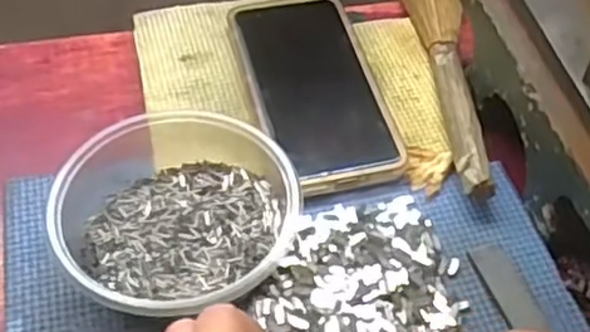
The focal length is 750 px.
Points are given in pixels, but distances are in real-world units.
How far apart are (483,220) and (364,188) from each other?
0.224ft

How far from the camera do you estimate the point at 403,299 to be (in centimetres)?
36.7

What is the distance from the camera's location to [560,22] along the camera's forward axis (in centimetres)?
40.0

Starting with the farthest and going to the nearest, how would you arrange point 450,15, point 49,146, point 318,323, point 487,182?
point 450,15
point 49,146
point 487,182
point 318,323

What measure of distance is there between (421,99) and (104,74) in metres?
0.203

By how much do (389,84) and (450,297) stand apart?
6.23 inches

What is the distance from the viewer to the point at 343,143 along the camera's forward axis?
1.414ft

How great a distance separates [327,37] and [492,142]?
12.7 centimetres

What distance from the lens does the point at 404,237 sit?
39.4 cm

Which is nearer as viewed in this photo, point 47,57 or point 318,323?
point 318,323

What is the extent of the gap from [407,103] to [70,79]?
0.702 feet

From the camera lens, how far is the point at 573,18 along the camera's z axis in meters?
0.400

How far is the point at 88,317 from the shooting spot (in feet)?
1.210

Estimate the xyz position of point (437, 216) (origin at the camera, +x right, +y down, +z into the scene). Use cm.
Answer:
(7.8, 2.8, 40.9)

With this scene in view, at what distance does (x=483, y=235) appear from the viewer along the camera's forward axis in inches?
15.85

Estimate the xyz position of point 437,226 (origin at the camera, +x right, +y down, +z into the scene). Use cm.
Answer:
(7.7, 3.3, 40.5)

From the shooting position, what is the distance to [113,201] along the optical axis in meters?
0.390

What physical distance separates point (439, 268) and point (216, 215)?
0.386 ft

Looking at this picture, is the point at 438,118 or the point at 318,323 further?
the point at 438,118

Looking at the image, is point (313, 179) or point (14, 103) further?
point (14, 103)

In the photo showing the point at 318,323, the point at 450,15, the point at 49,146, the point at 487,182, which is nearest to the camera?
the point at 318,323

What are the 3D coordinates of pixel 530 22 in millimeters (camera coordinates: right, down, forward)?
(128, -78, 404)

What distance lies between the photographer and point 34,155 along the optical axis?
1.460 feet
